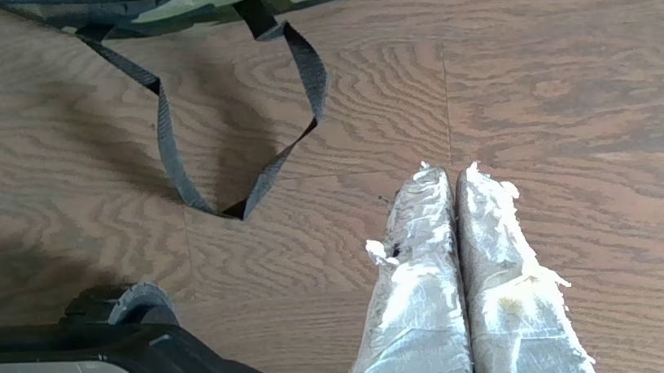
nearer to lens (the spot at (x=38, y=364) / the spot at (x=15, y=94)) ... spot at (x=38, y=364)
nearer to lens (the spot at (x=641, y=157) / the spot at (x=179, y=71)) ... spot at (x=641, y=157)
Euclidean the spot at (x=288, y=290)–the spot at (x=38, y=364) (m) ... 0.277
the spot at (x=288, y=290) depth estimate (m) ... 0.601
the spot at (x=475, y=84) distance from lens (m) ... 0.550
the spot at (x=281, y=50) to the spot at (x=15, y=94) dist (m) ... 0.315
